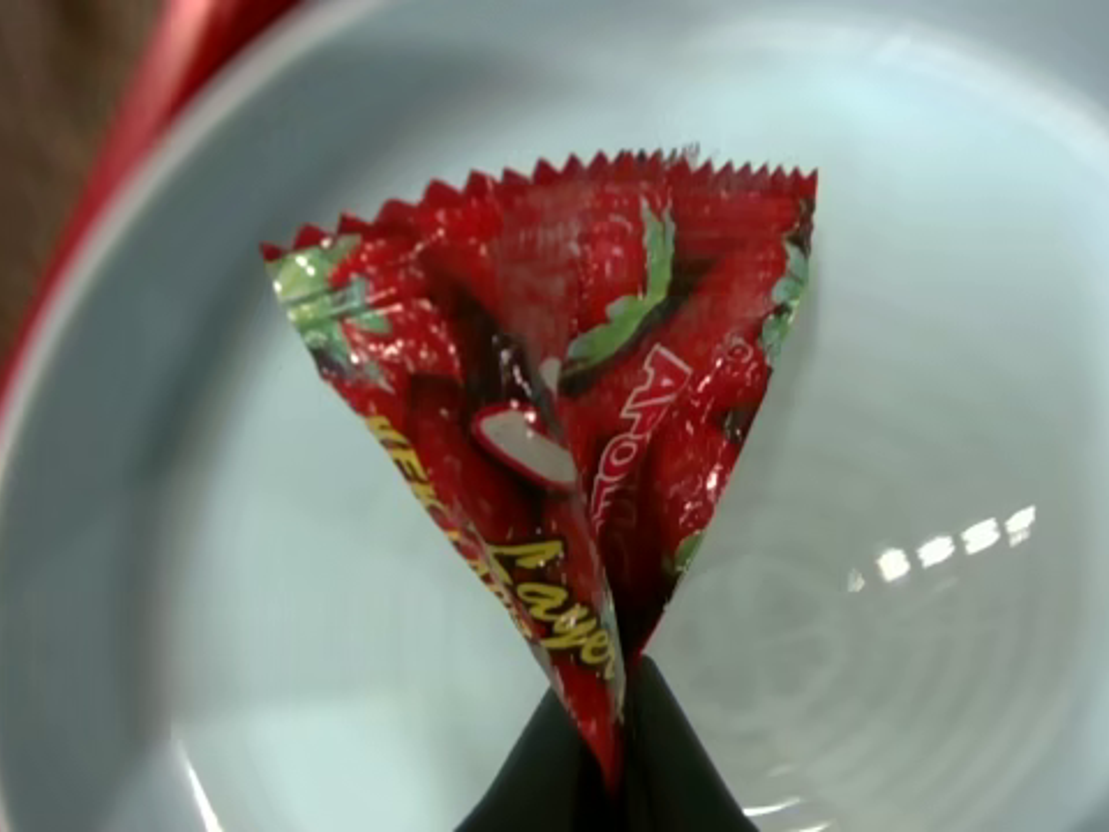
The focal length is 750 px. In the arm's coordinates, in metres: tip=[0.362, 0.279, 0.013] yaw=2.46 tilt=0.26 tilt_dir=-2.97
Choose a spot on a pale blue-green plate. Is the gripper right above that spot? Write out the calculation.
Pale blue-green plate: at (1031, 347)
Where the gripper would land: (588, 626)
Error right in the image ≈ 0.064 m
Error up in the image ≈ 0.040 m
Image right, in the arm's axes = (cos(yaw), sin(yaw)) = (cos(2.46), sin(2.46)) = (-0.777, 0.630)
Image up, in the arm's axes = (-sin(yaw), cos(yaw)) = (-0.630, -0.777)
Move = error right · image right + error up · image up = 0.064 · (-0.777, 0.630) + 0.040 · (-0.630, -0.777) = (-0.075, 0.009) m
Target = tip + move = (0.362, 0.279) + (-0.075, 0.009) = (0.287, 0.288) m
Length of the move = √((-0.075)² + 0.009²) = 0.076 m
Lined up (within 0.02 m)? 0.076 ≥ 0.02, so no
